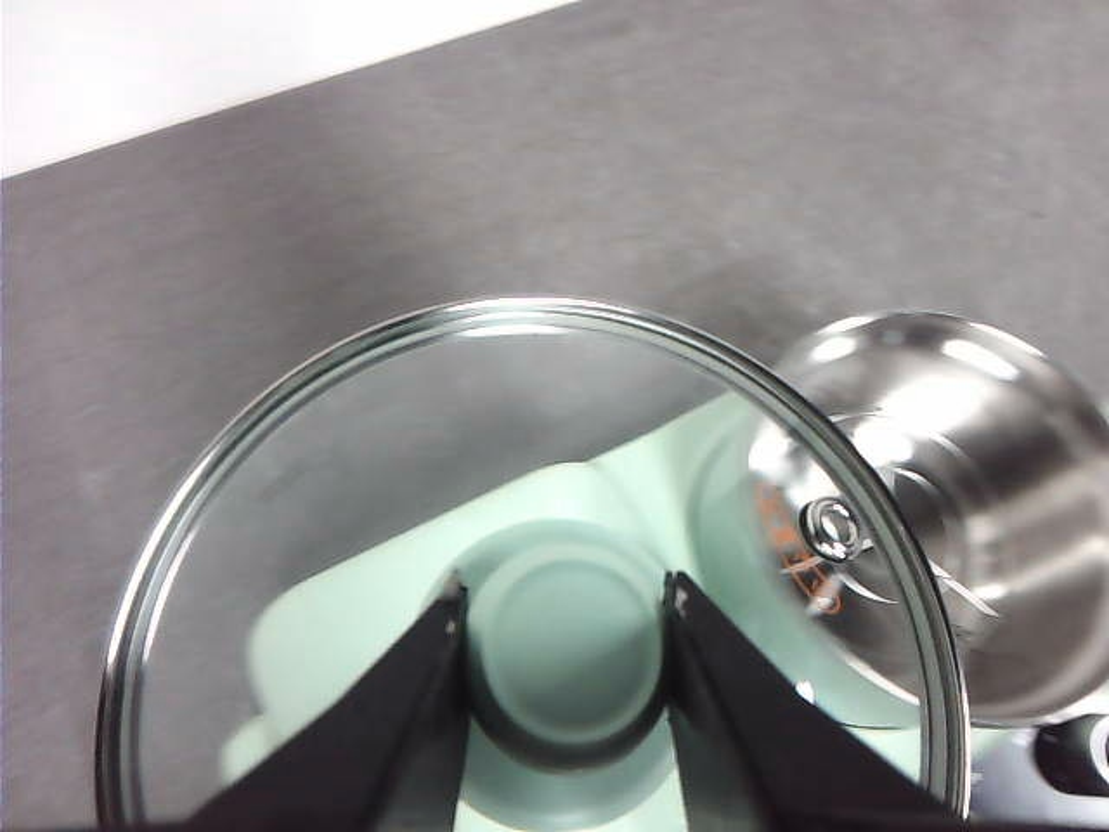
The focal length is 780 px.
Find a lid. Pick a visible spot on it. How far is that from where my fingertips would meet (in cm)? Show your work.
Where the fingertips would meet: pixel (573, 606), depth: about 12.3 cm
Lid: pixel (626, 481), depth: about 36.1 cm
Ahead = object depth - fingertip depth = 36.1 - 12.3 = 23.8 cm
Right of the fingertips: about 2.6 cm
Down from the fingertips: about 0.0 cm
Distance = sqrt(ahead^2 + right^2 + down^2) = sqrt(23.8^2 + 2.6^2 + 0.0^2) = 23.9 cm
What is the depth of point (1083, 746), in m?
0.336
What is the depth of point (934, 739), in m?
0.146
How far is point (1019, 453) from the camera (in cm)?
34.5
